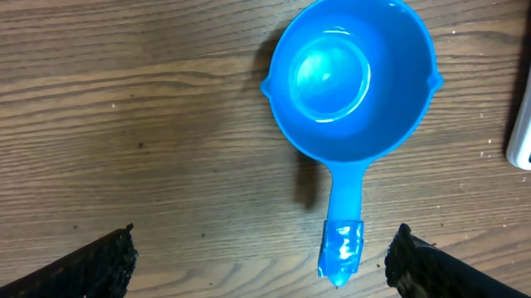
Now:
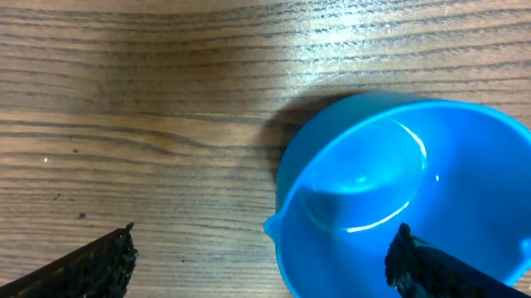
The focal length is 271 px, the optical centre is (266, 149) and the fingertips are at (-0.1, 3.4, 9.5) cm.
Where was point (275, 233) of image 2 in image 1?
[269, 92]
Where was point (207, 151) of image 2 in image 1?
[220, 80]
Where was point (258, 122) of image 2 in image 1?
[250, 52]
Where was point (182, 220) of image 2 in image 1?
[210, 137]
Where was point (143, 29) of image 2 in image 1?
[167, 2]
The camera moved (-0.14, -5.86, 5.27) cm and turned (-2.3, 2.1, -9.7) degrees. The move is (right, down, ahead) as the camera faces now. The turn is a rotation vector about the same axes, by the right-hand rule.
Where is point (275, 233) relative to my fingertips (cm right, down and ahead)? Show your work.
Same point in image 1: (269, 92)
Lens distortion: small
Corrected for the turn = (269, 92) rotated by (2.3, -2.1, 9.7) degrees = (270, 81)
Parallax in y = 81 - 233 = -152 px
Pixels from centre = 81 - 149 = -68 px
Depth = (focal length · move down - pixels from centre · move ahead) / parallax = (271 · (-5.86) - (-68) · 5.27) / (-152) = (-1588.06 - (-358.36)) / (-152) = -1229.7 / (-152) = 8.1 cm
Right of the camera = (x - centre x) · depth / focal length = (275 - 266) · 8.1 / 271 = 0.3 cm
Down from the camera = (y - centre y) · depth / focal length = (233 - 149) · 8.1 / 271 = 2.5 cm
From the fingertips = (right, down, depth) - fingertips = (0.3, 2.5, 8.1) - (-0.1, 3.4, 9.5) = (0.4, -0.9, -1.4) cm
Would the fingertips close on that exact spot? maybe
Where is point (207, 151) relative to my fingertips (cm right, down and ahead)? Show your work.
Same point in image 1: (220, 80)
Lens distortion: small
Corrected for the turn = (220, 80) rotated by (2.3, -2.1, 9.7) degrees = (223, 60)
Parallax in y = 60 - 151 = -91 px
Pixels from centre = 60 - 149 = -89 px
Depth = (focal length · move down - pixels from centre · move ahead) / parallax = (271 · (-5.86) - (-89) · 5.27) / (-91) = (-1588.06 - (-469.03)) / (-91) = -1119.03 / (-91) = 12.3 cm
Right of the camera = (x - centre x) · depth / focal length = (207 - 266) · 12.3 / 271 = -2.7 cm
Down from the camera = (y - centre y) · depth / focal length = (151 - 149) · 12.3 / 271 = 0.1 cm
From the fingertips = (right, down, depth) - fingertips = (-2.7, 0.1, 12.3) - (-0.1, 3.4, 9.5) = (-2.6, -3.3, 2.8) cm
Would the fingertips close on that exact spot? no
